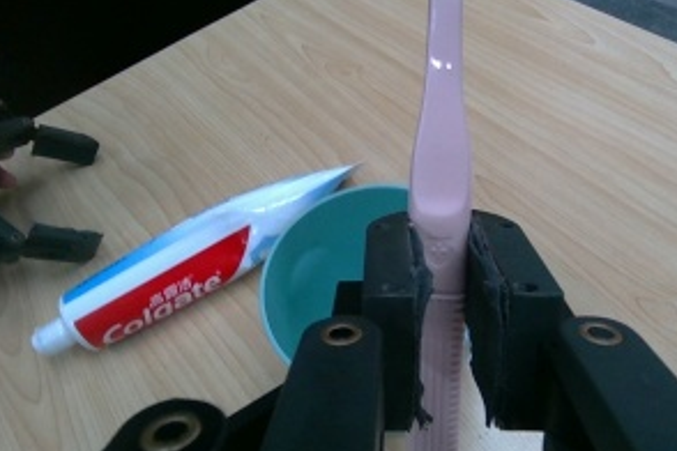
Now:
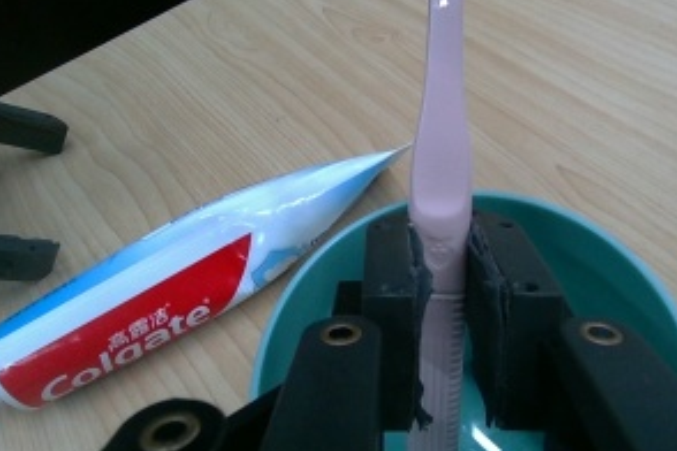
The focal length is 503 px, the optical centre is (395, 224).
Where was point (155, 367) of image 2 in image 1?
[180, 322]
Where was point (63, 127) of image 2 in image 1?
[95, 144]
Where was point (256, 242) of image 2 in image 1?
[253, 231]
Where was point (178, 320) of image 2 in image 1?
[198, 287]
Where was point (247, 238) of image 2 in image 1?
[247, 228]
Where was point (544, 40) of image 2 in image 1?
[474, 75]
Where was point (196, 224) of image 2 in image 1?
[211, 218]
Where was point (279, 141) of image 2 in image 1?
[268, 155]
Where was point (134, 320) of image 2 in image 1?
[167, 286]
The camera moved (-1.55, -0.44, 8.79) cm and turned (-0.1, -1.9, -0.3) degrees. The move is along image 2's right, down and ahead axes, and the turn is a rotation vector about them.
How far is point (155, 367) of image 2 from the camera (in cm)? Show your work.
In image 1: (180, 322)
Lens distortion: small
Without the rotation = (180, 322) rotated by (0.1, 1.9, 0.3) degrees = (199, 319)
Disparity in y = 319 - 367 = -48 px
Pixels from centre = 319 - 224 = 95 px
Depth = (focal length · move down - pixels from centre · move ahead) / disparity = (503 · (-0.44) - 95 · 8.79) / (-48) = (-221.32 - 835.05) / (-48) = -1056.37 / (-48) = 22.0 cm
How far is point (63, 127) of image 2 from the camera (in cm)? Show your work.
In image 1: (95, 144)
Lens distortion: small
Without the rotation = (95, 144) rotated by (0.1, 1.9, 0.3) degrees = (118, 143)
Disparity in x = 118 - 63 = 55 px
Pixels from centre = 118 - 395 = -277 px
Depth = (focal length · move right - pixels from centre · move ahead) / disparity = (503 · (-1.55) - (-277) · 8.79) / 55 = (-779.65 - (-2434.83)) / 55 = 1655.18 / 55 = 30.1 cm
